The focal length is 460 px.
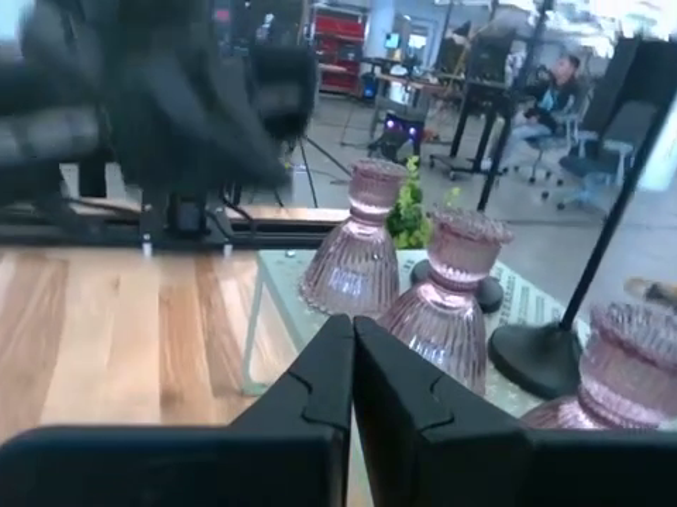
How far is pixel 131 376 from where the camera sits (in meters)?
0.393

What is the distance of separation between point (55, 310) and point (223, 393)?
0.681 feet

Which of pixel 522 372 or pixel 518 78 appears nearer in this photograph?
pixel 522 372

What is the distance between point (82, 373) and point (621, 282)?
3471 mm

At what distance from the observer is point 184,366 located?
418 mm

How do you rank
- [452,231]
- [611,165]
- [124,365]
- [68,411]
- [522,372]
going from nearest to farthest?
[452,231] < [522,372] < [68,411] < [124,365] < [611,165]

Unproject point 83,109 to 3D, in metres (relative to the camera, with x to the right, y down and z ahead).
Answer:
(-0.112, -0.063, 0.195)

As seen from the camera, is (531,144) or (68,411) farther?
(531,144)

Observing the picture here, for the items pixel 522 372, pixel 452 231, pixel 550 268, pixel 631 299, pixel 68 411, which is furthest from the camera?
pixel 550 268

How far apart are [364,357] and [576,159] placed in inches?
207.94

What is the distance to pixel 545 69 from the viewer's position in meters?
4.640

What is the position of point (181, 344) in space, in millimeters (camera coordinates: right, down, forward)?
(-156, 90, 446)

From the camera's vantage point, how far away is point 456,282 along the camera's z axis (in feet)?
0.701

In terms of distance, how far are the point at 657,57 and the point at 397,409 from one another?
5274 millimetres

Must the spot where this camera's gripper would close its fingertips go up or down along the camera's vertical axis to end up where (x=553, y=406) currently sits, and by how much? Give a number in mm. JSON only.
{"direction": "down", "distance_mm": 38}

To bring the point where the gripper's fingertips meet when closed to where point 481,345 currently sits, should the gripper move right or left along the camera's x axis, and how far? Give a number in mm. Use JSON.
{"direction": "right", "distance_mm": 66}

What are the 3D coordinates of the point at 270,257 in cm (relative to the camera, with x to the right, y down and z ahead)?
(-5.2, 0.3, 34.6)

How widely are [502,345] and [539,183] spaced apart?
524.0 centimetres

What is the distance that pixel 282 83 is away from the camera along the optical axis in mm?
261

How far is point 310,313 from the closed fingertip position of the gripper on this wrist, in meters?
0.179

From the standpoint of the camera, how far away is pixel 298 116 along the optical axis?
27.4cm

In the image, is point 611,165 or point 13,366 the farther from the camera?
point 611,165

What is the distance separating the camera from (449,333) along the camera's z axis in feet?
0.716

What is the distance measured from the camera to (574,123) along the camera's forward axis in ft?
15.291

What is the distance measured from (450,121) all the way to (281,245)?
4.834 metres

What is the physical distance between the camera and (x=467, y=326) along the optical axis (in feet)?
0.727

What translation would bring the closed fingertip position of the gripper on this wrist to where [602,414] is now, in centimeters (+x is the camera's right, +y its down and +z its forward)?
(8.3, 3.4, 4.7)
